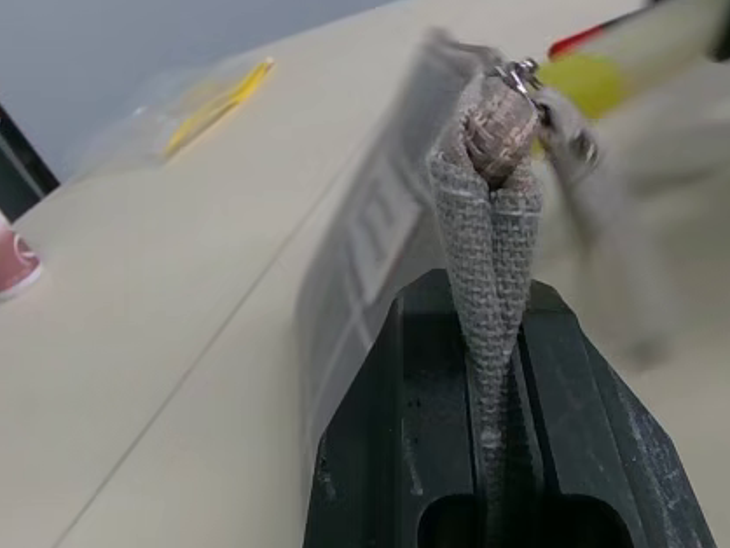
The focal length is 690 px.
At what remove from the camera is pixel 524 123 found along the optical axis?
7.5cm

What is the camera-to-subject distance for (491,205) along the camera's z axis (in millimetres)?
71

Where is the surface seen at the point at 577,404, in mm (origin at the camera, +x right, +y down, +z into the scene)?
(20, 12, 65)

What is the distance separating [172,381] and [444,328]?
10.77 inches

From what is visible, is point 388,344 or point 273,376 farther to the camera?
point 273,376

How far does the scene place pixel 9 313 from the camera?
50.1 cm

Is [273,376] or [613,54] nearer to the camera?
[613,54]

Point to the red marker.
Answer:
(591, 34)

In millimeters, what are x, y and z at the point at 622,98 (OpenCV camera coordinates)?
(81, -55, 212)

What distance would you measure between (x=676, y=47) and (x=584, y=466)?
18.9 cm

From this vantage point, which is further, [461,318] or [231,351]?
[231,351]

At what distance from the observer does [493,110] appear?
0.249 feet

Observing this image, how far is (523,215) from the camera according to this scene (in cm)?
7.1

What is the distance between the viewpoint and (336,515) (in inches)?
2.41

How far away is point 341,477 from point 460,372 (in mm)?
15

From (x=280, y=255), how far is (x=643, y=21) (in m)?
0.229

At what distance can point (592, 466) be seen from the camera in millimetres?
61

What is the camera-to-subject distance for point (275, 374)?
0.294 m
